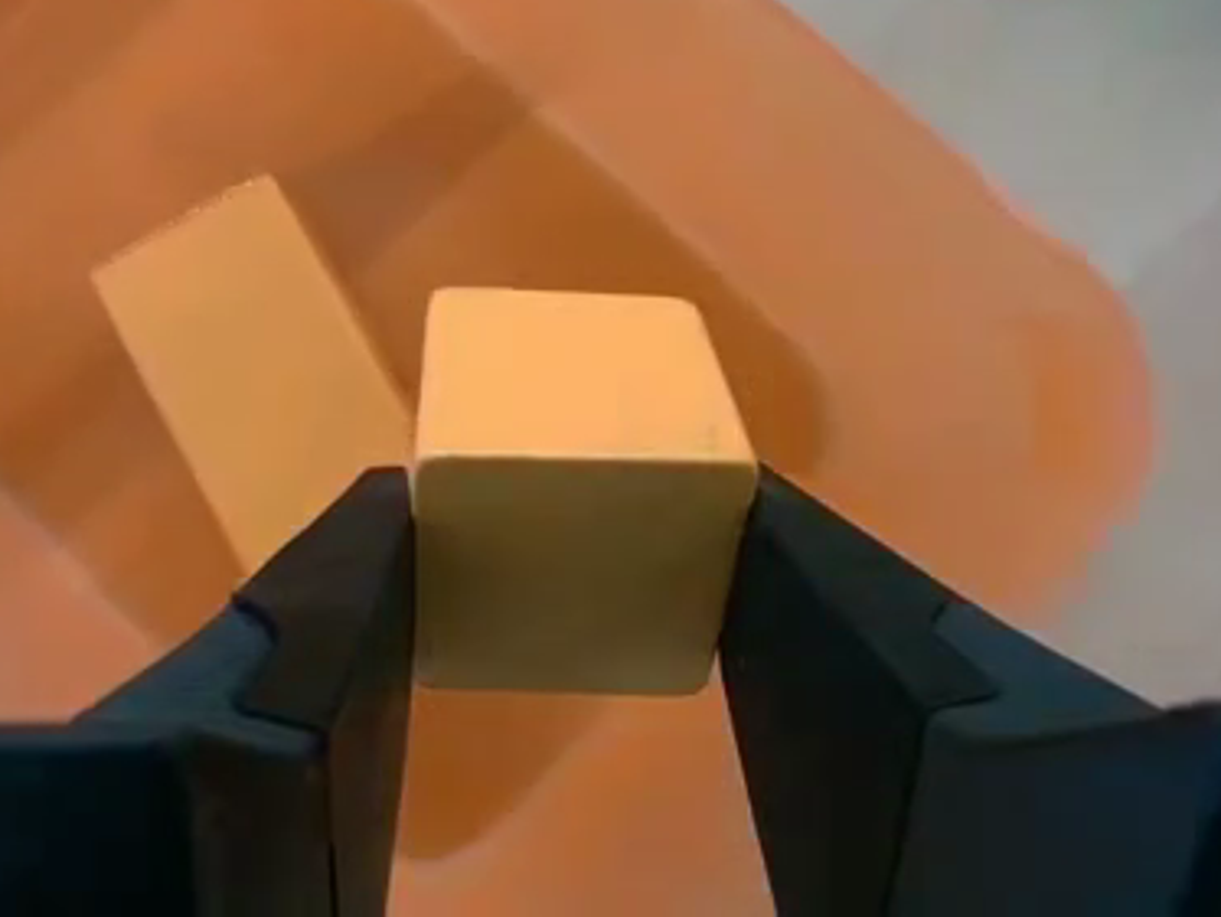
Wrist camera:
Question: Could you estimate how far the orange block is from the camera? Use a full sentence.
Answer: Relative to the camera, the orange block sits at a depth of 90 mm.

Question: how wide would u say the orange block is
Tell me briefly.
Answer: The orange block measures 29 mm across.

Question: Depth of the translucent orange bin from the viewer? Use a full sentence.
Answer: Judging by eye, the translucent orange bin is 174 mm from the camera.

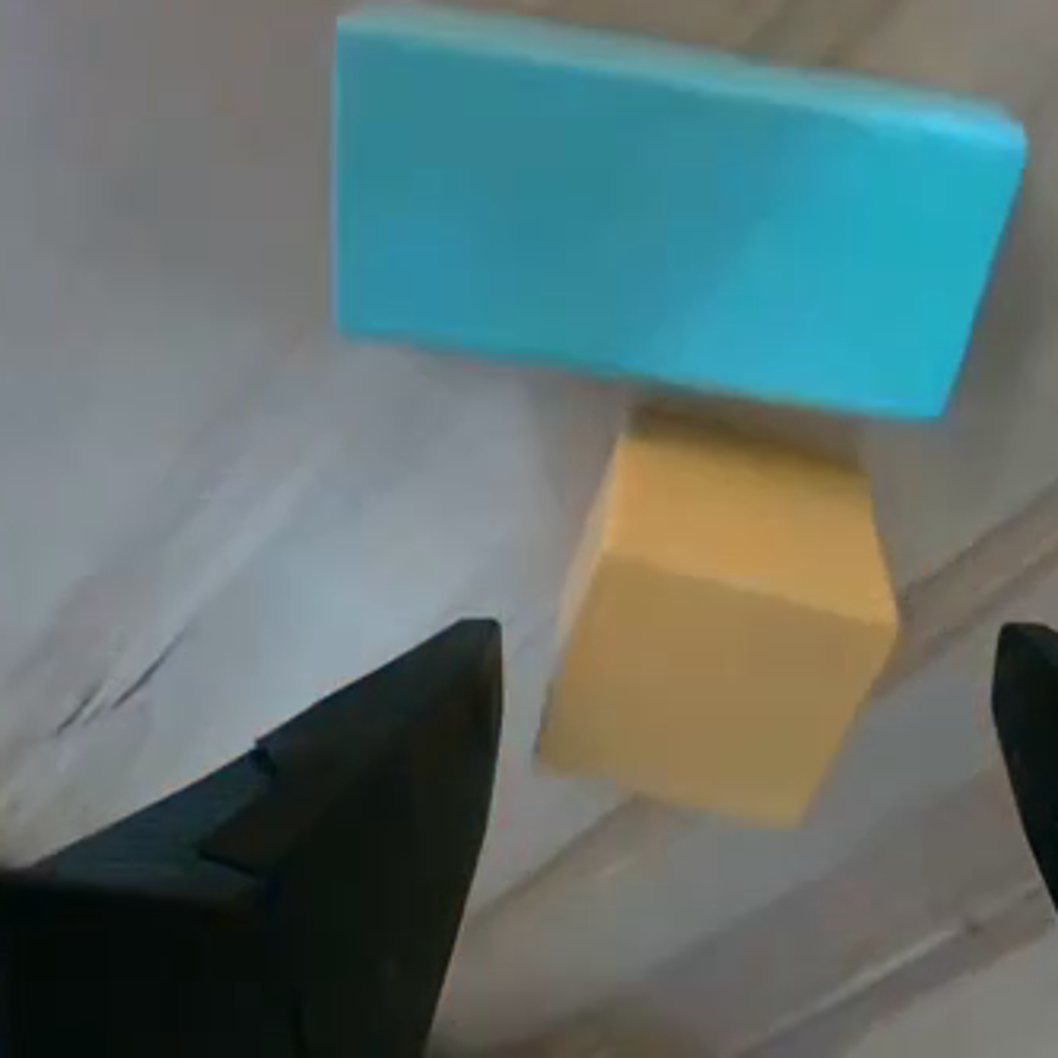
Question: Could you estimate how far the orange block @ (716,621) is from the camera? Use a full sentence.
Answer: Relative to the camera, the orange block @ (716,621) sits at a depth of 97 mm.

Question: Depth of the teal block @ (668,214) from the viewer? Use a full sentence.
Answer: Judging by eye, the teal block @ (668,214) is 90 mm from the camera.

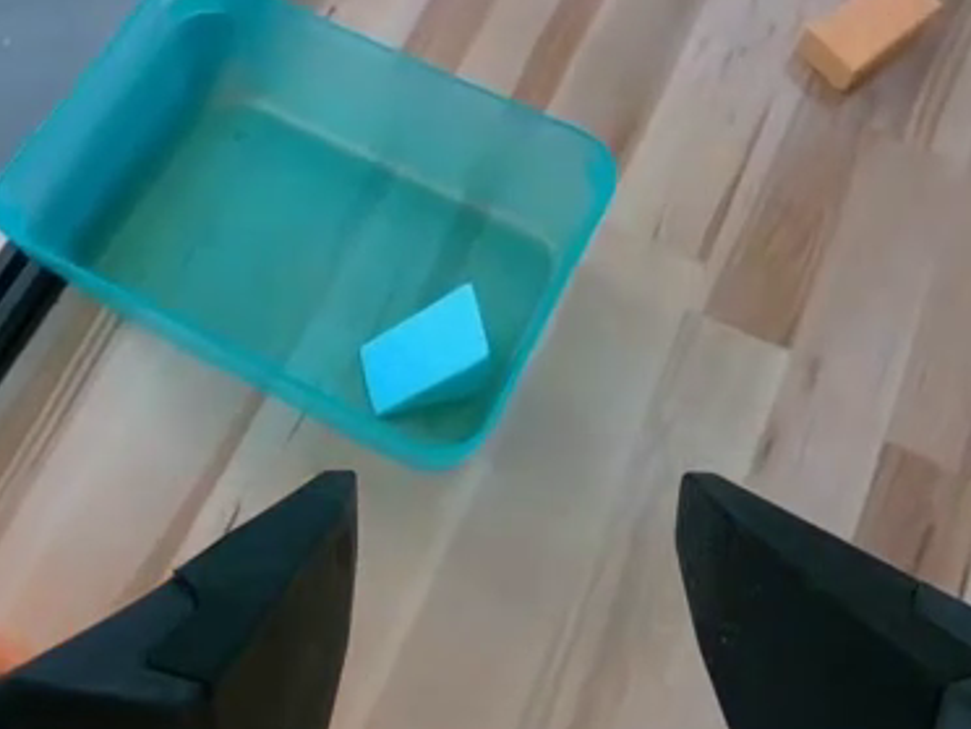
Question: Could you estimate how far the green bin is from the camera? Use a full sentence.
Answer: Relative to the camera, the green bin sits at a depth of 347 mm.

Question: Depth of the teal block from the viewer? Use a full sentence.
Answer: Judging by eye, the teal block is 304 mm from the camera.

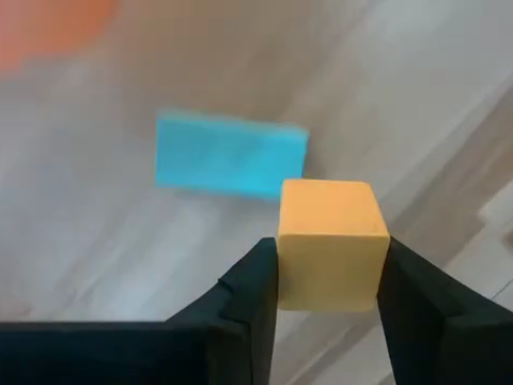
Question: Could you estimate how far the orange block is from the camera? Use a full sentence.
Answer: Relative to the camera, the orange block sits at a depth of 90 mm.

